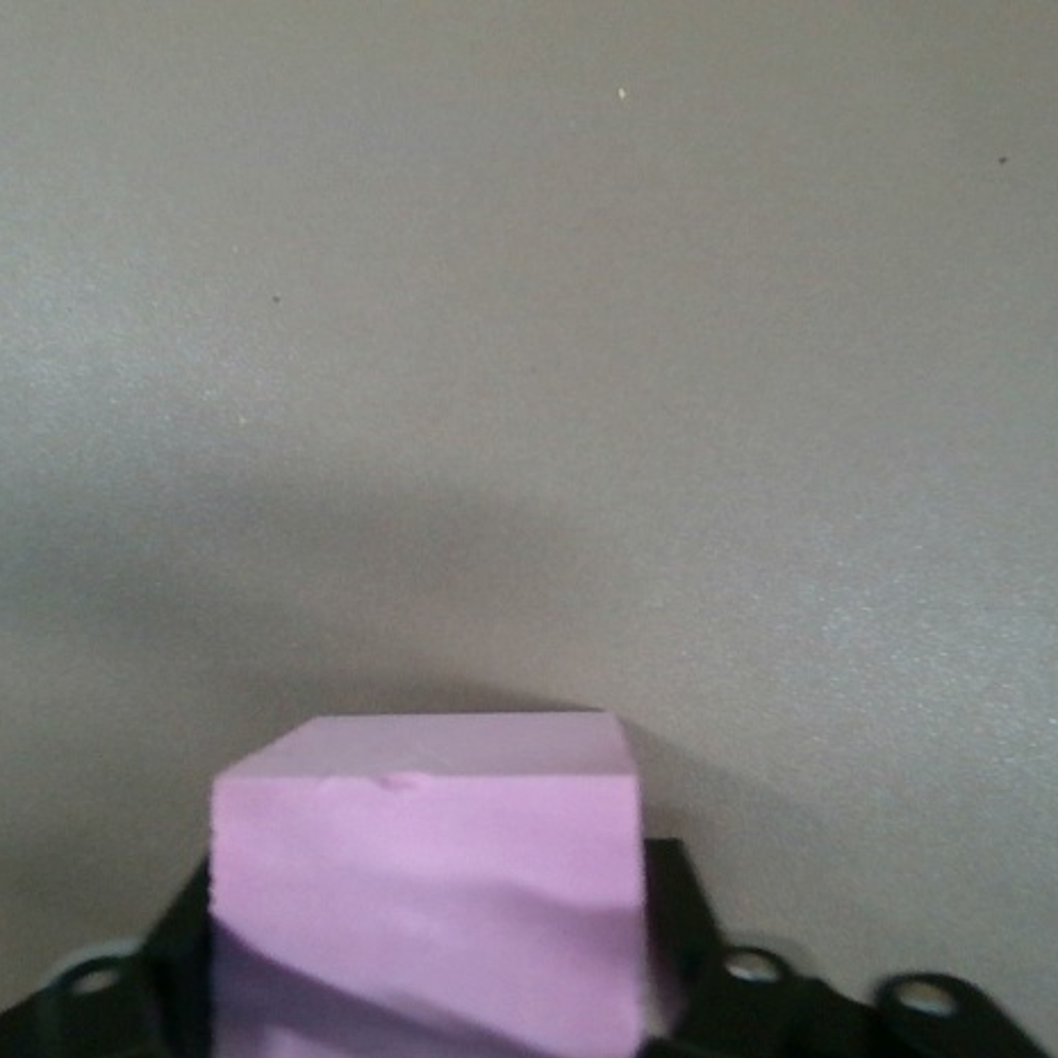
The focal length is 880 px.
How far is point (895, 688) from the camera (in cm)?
17.5
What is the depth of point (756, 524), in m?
0.179
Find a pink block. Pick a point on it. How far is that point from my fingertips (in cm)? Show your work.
Where the fingertips would meet: pixel (450, 870), depth ≈ 16.4 cm
Pink block: pixel (428, 888), depth ≈ 12.2 cm
Forward = object depth - fingertip depth = 12.2 - 16.4 = -4.2 cm
Right of the fingertips ≈ 0.0 cm
Down from the fingertips ≈ -1.3 cm
Total distance = sqrt(forward^2 + right^2 + down^2) = sqrt((-4.2)^2 + 0.0^2 + (-1.3)^2) = 4.4 cm
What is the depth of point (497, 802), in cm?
12.3
